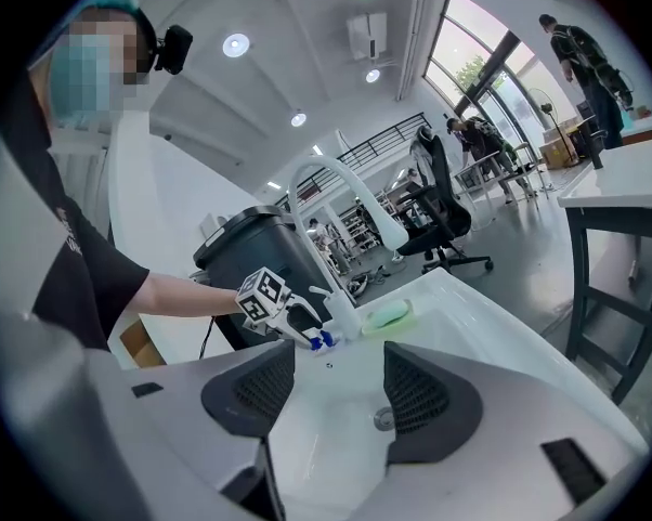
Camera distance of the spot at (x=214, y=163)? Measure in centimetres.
455.8 cm
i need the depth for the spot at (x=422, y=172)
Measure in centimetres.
113.0 cm
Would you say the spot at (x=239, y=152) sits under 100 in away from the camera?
no
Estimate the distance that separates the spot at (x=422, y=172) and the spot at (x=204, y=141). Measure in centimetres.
605.2 cm
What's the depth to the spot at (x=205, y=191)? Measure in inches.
85.2 in
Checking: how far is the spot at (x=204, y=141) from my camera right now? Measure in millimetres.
3767 mm
